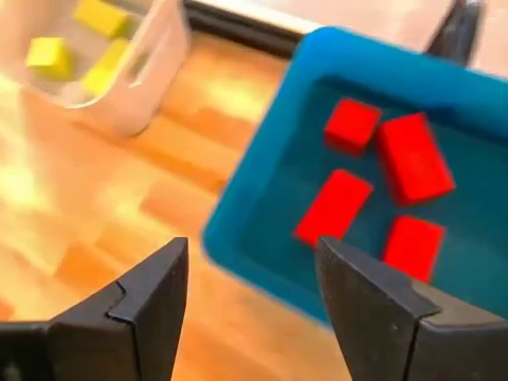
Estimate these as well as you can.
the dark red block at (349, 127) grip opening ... 3.3 centimetres
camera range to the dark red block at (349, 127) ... 26.2 centimetres
